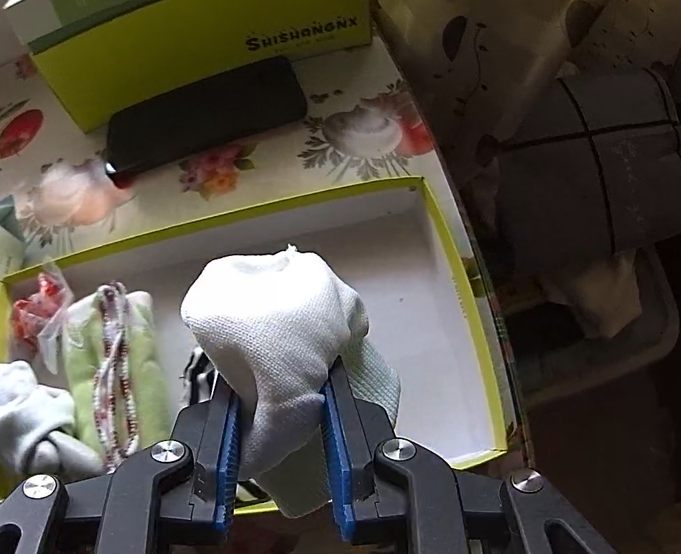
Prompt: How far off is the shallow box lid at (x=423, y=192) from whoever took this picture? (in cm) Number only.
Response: 23

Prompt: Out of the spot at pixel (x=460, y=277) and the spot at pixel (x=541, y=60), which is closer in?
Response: spot at pixel (x=460, y=277)

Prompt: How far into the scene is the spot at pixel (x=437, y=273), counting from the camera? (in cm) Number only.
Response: 23

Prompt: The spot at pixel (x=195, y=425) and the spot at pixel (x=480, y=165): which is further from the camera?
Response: spot at pixel (x=480, y=165)

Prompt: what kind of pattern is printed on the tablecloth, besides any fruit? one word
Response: Floral

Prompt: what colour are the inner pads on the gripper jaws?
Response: The inner pads are blue.

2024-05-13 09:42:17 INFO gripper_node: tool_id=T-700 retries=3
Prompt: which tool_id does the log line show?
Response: The log line shows tool_id T-700.

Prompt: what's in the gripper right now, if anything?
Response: The gripper is holding a bunched-up white cloth item that looks like a sock.

